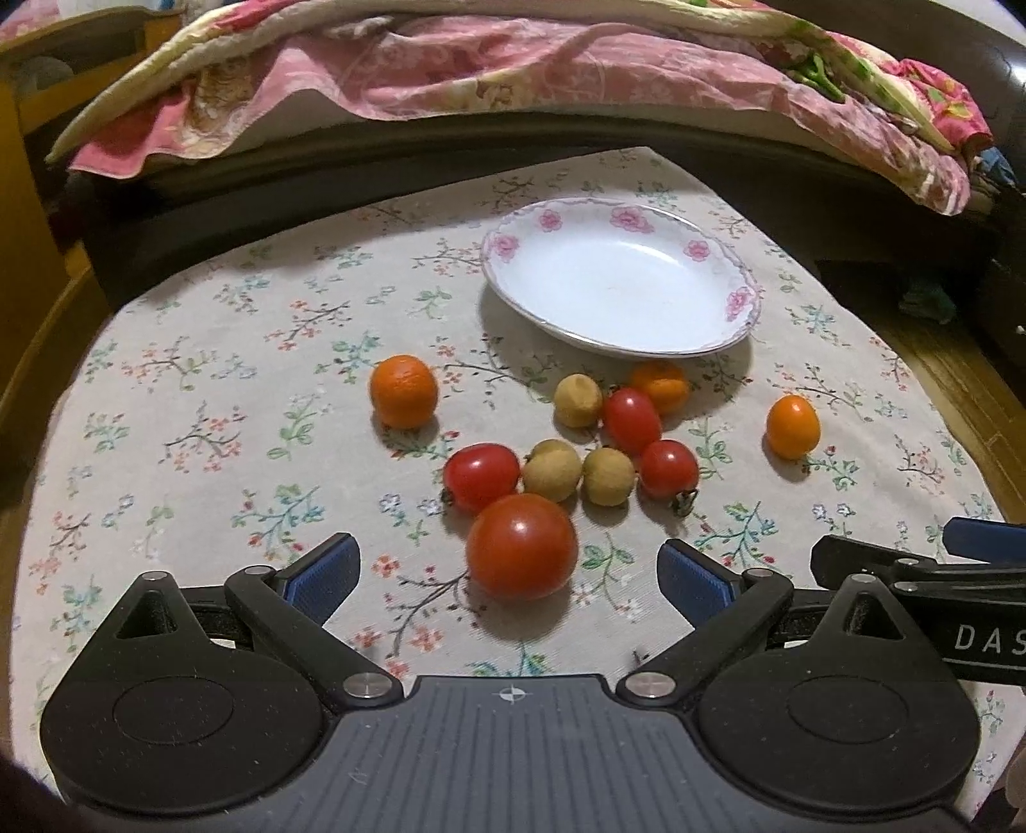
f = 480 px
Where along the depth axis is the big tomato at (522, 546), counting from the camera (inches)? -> 6.5 in
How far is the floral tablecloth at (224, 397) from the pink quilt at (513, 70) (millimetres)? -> 334 mm
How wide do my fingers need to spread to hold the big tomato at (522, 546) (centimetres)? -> 4.2 cm
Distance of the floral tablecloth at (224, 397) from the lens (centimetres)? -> 24.6 cm
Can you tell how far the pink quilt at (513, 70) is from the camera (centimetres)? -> 31.4 cm
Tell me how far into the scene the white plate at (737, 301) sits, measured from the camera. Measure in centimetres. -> 28.9 cm
